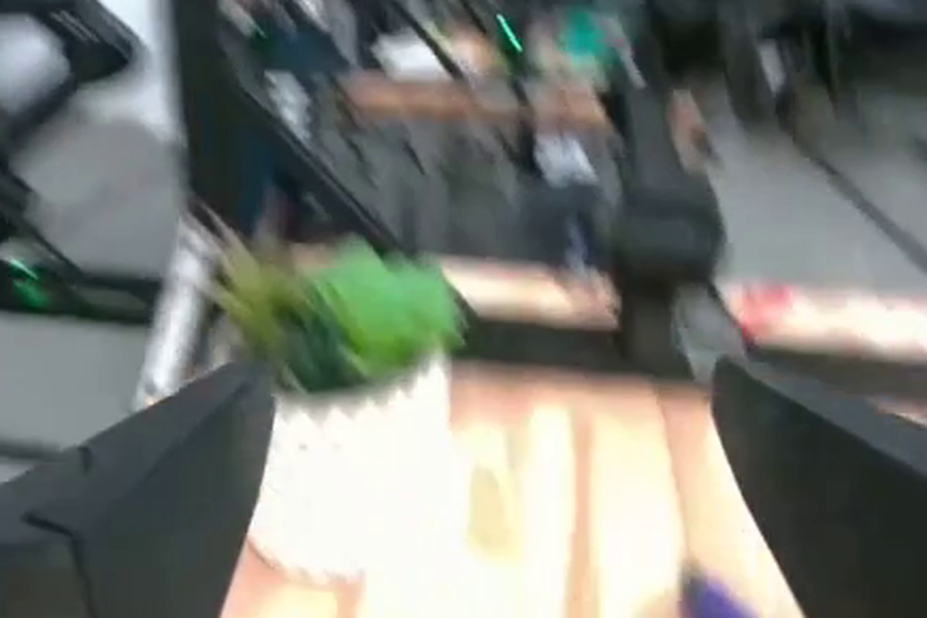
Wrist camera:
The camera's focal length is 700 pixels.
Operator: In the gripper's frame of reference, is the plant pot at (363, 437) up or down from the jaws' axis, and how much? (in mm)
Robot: 148 millimeters down
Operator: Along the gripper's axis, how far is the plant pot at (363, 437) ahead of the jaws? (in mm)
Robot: around 202 millimeters
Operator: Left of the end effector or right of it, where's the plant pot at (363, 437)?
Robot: left
